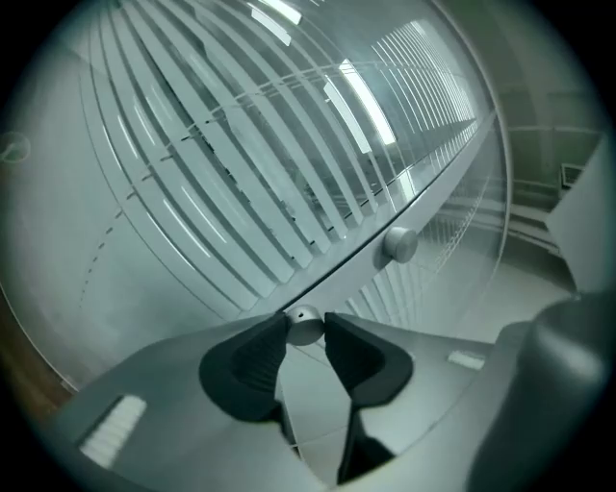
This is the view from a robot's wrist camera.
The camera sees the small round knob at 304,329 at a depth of 112 mm.
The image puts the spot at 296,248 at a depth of 130 mm.
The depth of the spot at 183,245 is 95 mm.
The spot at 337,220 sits 136 mm from the camera.
